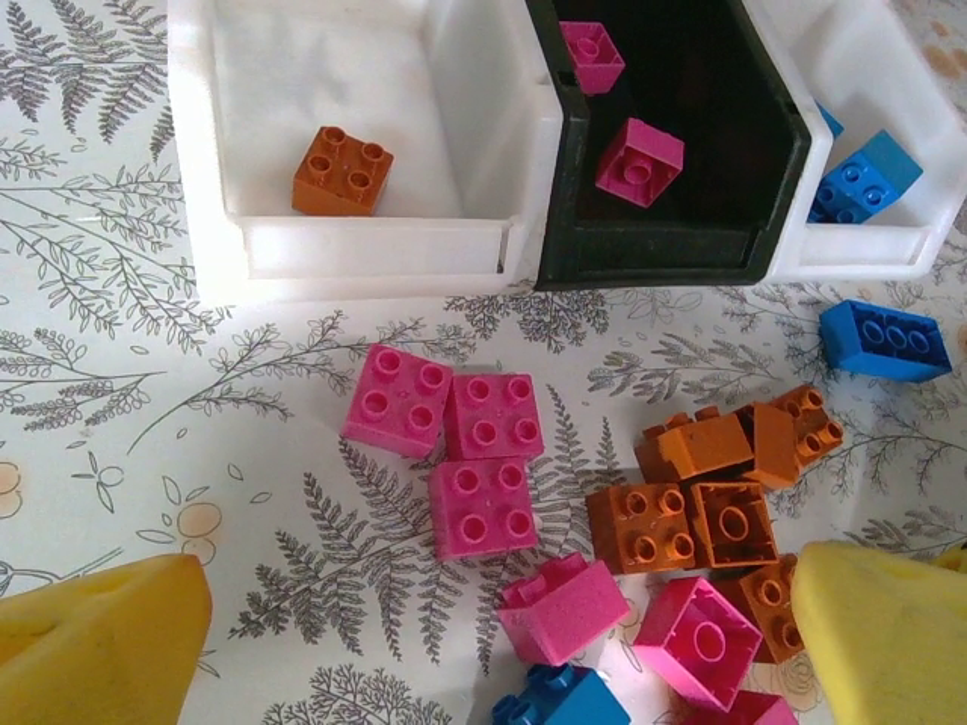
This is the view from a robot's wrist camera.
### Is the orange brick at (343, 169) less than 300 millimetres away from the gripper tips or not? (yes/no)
Yes

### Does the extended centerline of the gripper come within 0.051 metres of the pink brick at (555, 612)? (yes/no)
No

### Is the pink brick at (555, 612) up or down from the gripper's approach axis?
In the tool frame, pointing straight at the pink brick at (555, 612) requires the gripper to move down.

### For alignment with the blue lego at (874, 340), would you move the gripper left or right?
Going by the photo, right.

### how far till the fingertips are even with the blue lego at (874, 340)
Still 21.0 centimetres.

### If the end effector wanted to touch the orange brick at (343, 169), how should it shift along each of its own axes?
Go 6.0 centimetres to the left, 3.9 centimetres up and 17.4 centimetres forward.

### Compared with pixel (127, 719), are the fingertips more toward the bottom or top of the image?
The fingertips are closer to the top edge than pixel (127, 719).

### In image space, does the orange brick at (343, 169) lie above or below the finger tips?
The orange brick at (343, 169) appears above the finger tips in the camera image.

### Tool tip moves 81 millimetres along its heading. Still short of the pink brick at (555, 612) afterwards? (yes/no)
No

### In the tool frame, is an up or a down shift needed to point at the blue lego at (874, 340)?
In the gripper's own frame, pointing straight at the blue lego at (874, 340) requires the gripper to move down.

